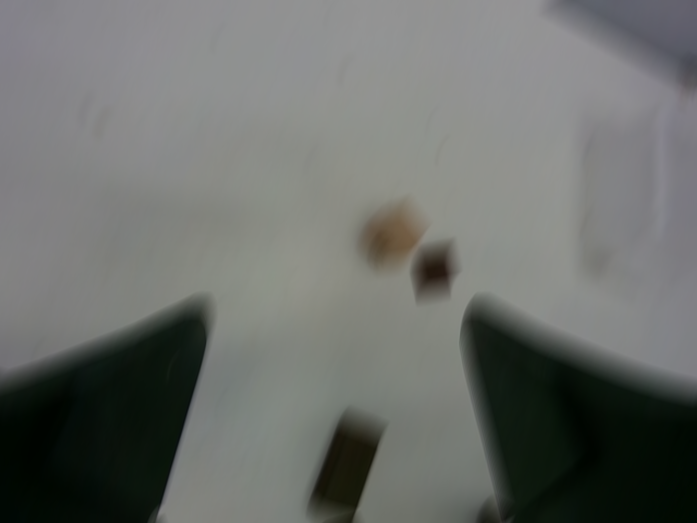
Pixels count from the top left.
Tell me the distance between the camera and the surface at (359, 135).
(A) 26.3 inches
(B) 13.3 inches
B
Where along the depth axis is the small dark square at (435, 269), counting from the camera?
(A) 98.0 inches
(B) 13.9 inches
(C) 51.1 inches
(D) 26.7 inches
B
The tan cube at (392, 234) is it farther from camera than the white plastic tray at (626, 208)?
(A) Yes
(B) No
B
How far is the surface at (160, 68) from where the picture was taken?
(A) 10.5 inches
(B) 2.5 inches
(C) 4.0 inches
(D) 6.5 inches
A
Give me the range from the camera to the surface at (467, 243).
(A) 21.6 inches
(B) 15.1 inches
B
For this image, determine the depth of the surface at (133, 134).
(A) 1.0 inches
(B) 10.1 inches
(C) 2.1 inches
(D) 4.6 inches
B
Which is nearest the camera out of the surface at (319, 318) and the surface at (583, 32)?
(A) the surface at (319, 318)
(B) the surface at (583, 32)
A
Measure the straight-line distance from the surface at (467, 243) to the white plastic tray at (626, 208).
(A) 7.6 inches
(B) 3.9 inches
A
